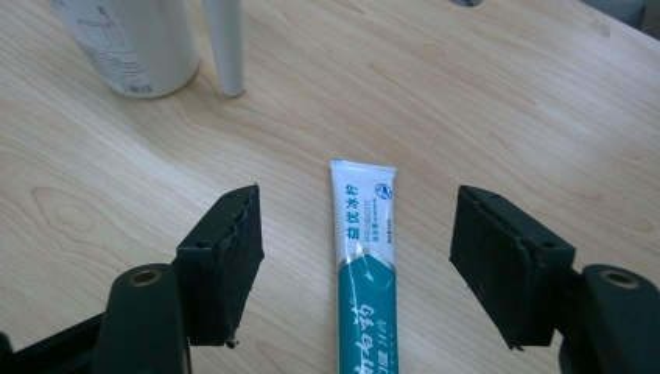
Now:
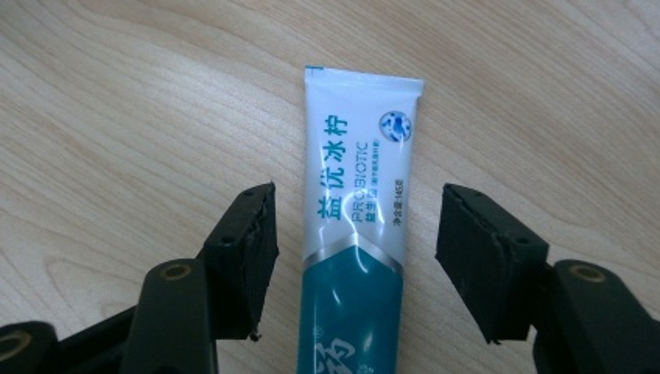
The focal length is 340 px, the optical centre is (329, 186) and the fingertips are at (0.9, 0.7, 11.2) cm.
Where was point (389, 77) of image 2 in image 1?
[377, 166]
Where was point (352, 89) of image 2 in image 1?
[358, 172]
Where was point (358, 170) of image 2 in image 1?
[366, 213]
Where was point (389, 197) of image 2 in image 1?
[384, 228]
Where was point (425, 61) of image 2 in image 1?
[394, 159]
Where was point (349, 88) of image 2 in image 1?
[356, 171]
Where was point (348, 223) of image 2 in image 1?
[363, 242]
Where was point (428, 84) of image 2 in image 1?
[398, 171]
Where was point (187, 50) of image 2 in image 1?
[256, 148]
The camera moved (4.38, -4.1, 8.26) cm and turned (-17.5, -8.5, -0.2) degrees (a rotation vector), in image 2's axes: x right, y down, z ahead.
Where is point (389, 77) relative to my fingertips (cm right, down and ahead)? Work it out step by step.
Match in image 1: (377, 166)
Lens distortion: small
Without the rotation = (377, 166) rotated by (17.5, 8.5, 0.2) degrees = (436, 54)
Disparity in x = 436 - 389 = 47 px
Pixels from centre = 436 - 329 = 107 px
Depth = (focal length · move right - pixels from centre · move ahead) / disparity = (340 · 4.38 - 107 · 8.26) / 47 = (1489.2 - 883.82) / 47 = 605.38 / 47 = 12.9 cm
Right of the camera = (x - centre x) · depth / focal length = (389 - 329) · 12.9 / 340 = 2.3 cm
Down from the camera = (y - centre y) · depth / focal length = (77 - 186) · 12.9 / 340 = -4.1 cm
From the fingertips = (right, down, depth) - fingertips = (2.3, -4.1, 12.9) - (0.9, 0.7, 11.2) = (1.4, -4.8, 1.7) cm
Between the fingers? no
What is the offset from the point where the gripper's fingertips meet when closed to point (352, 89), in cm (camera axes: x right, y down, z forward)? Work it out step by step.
Match in image 1: (358, 172)
Lens distortion: small
Without the rotation = (358, 172) rotated by (17.5, 8.5, 0.2) degrees = (414, 61)
Disparity in x = 414 - 352 = 62 px
Pixels from centre = 414 - 329 = 85 px
Depth = (focal length · move right - pixels from centre · move ahead) / disparity = (340 · 4.38 - 85 · 8.26) / 62 = (1489.2 - 702.1) / 62 = 787.1 / 62 = 12.7 cm
Right of the camera = (x - centre x) · depth / focal length = (352 - 329) · 12.7 / 340 = 0.9 cm
Down from the camera = (y - centre y) · depth / focal length = (89 - 186) · 12.7 / 340 = -3.6 cm
From the fingertips = (right, down, depth) - fingertips = (0.9, -3.6, 12.7) - (0.9, 0.7, 11.2) = (0.0, -4.3, 1.5) cm
Between the fingers? no
